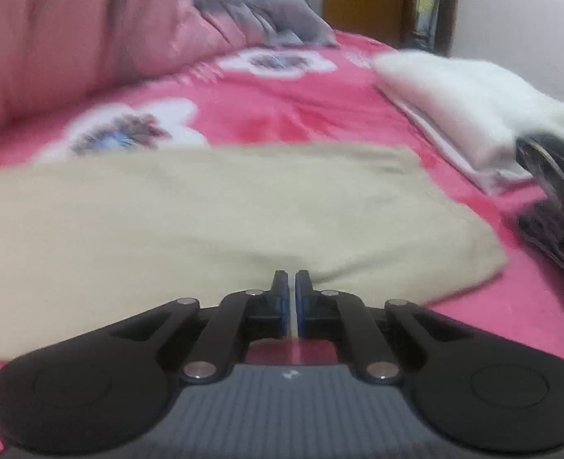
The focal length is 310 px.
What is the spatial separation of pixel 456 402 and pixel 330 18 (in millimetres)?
2316

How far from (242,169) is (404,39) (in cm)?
263.0

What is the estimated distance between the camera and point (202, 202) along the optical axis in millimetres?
216

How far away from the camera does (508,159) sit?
237mm

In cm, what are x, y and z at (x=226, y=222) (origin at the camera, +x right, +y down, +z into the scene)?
(-3.6, -0.4, 20.0)

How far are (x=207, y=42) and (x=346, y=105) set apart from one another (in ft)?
1.137

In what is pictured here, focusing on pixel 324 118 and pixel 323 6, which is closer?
pixel 324 118

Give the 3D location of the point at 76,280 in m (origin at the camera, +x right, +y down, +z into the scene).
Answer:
(-0.125, 0.033, 0.157)

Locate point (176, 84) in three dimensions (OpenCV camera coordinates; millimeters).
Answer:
(-180, -241, 462)

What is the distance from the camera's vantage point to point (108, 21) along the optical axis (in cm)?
35.0

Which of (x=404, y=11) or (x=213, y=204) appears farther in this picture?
(x=404, y=11)

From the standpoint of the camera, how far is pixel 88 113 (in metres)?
0.404

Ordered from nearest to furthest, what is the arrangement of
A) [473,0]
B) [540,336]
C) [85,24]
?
[540,336]
[85,24]
[473,0]

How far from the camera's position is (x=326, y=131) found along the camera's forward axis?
31.9 centimetres

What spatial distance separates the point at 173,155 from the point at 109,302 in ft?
0.537

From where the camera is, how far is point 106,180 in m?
0.240

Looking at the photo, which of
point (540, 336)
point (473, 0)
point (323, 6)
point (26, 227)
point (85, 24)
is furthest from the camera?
point (323, 6)

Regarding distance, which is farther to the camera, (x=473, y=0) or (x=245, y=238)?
(x=473, y=0)

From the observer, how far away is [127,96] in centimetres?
44.2

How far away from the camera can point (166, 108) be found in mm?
385

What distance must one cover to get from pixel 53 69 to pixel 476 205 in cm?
57.7

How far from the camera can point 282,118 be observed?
0.345 m

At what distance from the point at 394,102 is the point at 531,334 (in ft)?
1.150
